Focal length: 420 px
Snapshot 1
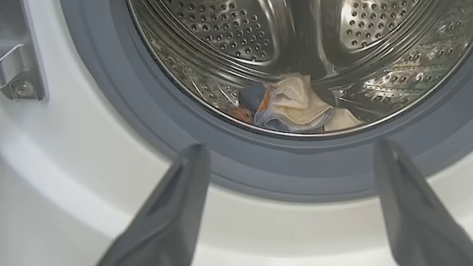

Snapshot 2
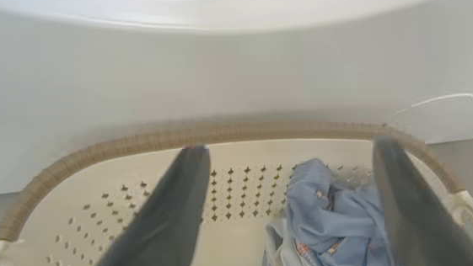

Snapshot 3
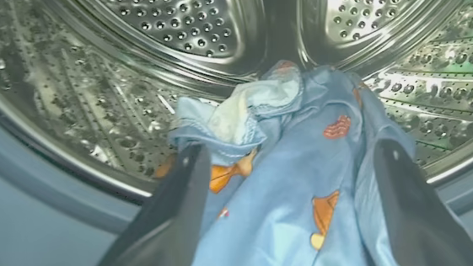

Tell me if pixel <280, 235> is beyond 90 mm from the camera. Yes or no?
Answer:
Yes.
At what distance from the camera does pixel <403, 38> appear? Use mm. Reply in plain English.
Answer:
421 mm from the camera.
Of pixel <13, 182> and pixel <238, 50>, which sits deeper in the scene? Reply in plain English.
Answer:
The more distant is pixel <238, 50>.
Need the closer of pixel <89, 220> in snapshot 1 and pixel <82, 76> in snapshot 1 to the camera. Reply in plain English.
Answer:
It's pixel <82, 76> in snapshot 1.
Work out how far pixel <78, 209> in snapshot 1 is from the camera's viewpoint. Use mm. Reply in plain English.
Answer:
About 326 mm.
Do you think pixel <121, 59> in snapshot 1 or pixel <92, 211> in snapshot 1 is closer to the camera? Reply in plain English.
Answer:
Pixel <121, 59> in snapshot 1 is in front.
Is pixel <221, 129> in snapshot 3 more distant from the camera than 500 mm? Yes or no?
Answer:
No.
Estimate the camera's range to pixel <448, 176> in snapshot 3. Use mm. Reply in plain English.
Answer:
The camera is 225 mm from pixel <448, 176> in snapshot 3.
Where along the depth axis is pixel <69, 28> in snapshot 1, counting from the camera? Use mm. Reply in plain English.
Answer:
251 mm or so.
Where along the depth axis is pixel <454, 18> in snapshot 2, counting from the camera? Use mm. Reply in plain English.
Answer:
Looks like 217 mm.
